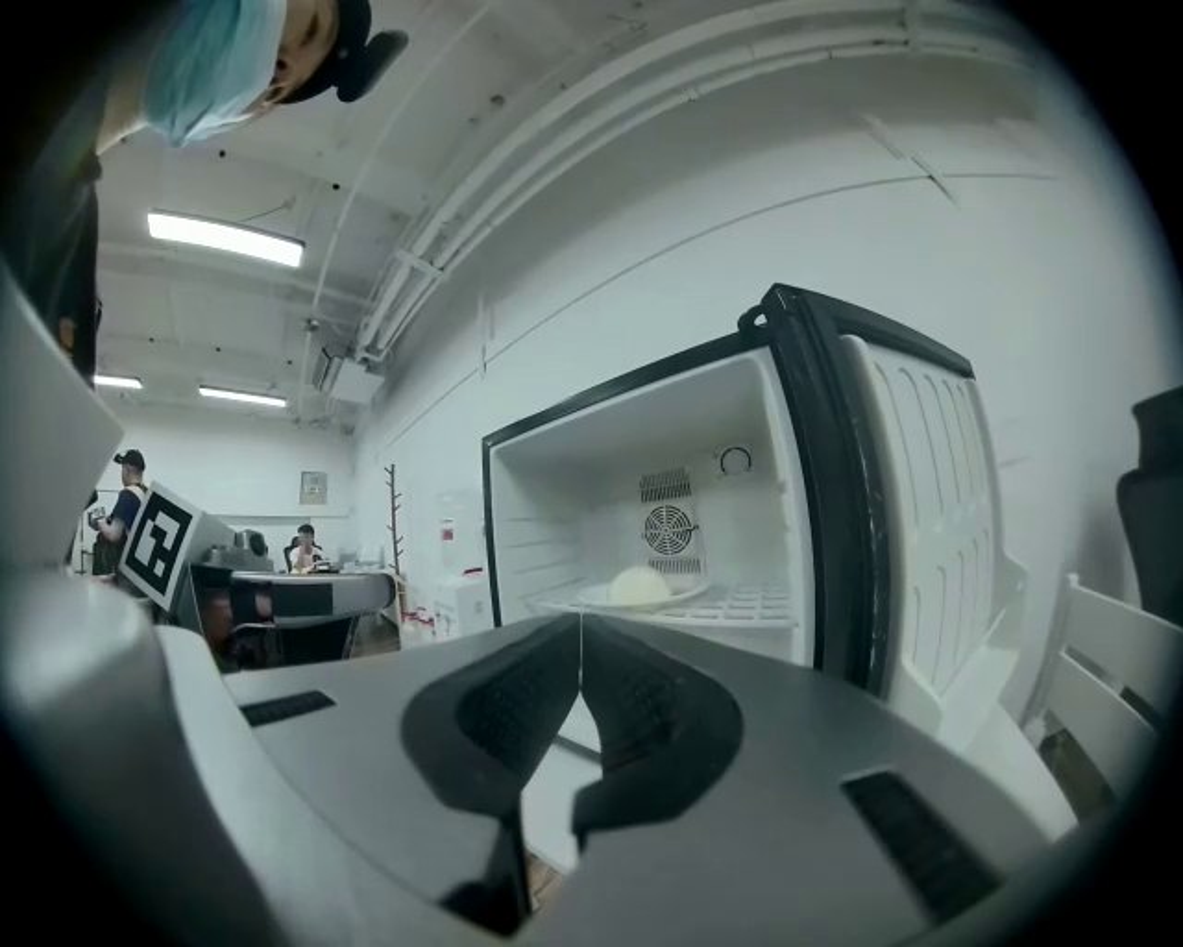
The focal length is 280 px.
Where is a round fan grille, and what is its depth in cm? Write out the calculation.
Position in the image: (668, 528)
Edges: (650, 512), (684, 546)
Size in the image = √((684 − 650)² + (546 − 512)²) = 48 px
Real size ≈ 7.8 cm
Distance from the camera = focal length × real size ÷ size in the image = 280 × 7.8 ÷ 48 = 45.5 cm
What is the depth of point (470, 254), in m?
1.901
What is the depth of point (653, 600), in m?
0.299
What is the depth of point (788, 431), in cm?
18.6
